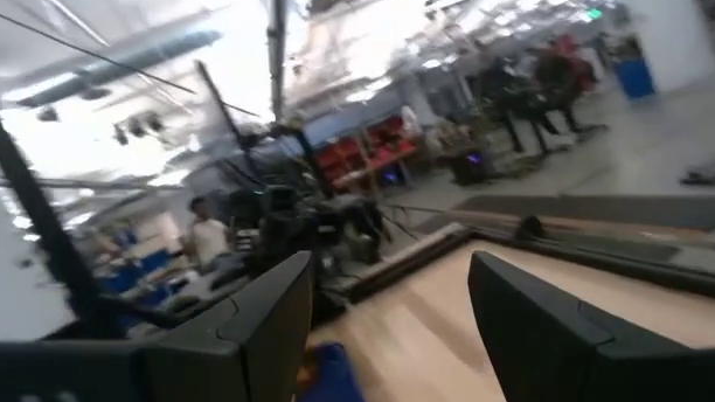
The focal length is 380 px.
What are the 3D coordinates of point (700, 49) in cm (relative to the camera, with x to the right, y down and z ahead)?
(428.2, -189.1, 469.2)

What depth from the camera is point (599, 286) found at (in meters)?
0.451

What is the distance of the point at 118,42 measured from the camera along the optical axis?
3.885 metres

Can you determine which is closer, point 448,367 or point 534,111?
point 448,367

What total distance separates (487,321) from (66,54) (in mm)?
4919

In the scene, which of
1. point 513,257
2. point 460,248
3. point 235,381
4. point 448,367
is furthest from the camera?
point 460,248

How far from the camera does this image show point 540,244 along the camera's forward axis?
62.2 centimetres

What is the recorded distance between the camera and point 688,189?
294.6 centimetres

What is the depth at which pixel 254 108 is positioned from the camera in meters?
5.154

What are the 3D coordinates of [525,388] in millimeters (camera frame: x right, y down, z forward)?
(34, 38, 75)

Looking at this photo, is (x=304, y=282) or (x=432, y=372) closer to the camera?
(x=304, y=282)

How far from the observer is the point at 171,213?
5.128m

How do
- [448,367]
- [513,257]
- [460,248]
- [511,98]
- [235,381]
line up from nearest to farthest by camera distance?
1. [235,381]
2. [448,367]
3. [513,257]
4. [460,248]
5. [511,98]

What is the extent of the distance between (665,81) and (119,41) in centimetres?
665.7

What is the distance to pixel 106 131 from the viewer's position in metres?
4.590

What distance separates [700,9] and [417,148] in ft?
12.392

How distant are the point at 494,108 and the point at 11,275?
5.561 m

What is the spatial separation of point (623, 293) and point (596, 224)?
123.32 inches

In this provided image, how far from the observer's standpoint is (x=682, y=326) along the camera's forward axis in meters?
0.343

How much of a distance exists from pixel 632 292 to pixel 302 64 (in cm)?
523.2

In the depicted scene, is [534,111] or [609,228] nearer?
[609,228]

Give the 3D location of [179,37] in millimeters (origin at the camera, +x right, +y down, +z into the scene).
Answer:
(-1945, -1778, 4081)

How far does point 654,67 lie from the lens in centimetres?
498.9
